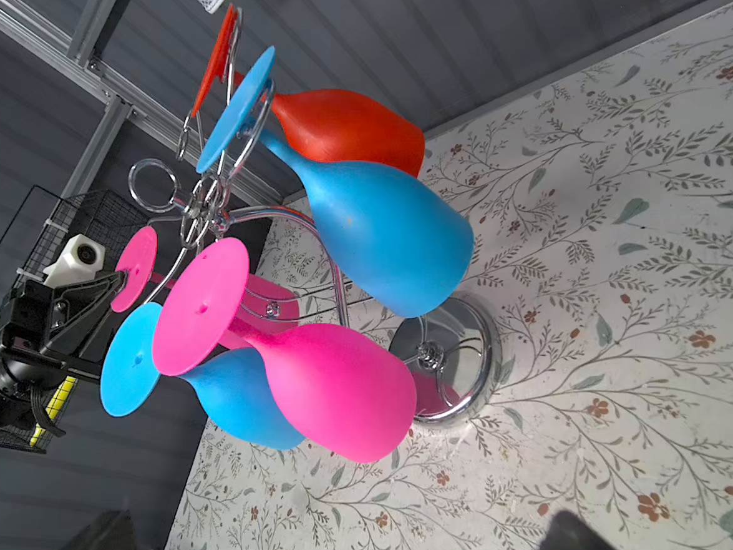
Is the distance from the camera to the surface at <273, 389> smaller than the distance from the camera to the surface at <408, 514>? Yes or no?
Yes.
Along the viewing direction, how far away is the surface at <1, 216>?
Approx. 66.2 cm.
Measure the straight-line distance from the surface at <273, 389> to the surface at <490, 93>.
Approx. 56.3 cm.
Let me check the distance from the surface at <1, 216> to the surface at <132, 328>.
Approx. 59.9 cm.
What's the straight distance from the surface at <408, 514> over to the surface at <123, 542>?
Approx. 41.1 cm.
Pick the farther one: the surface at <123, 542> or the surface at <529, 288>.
The surface at <529, 288>.
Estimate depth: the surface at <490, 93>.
Approx. 65.6 cm.
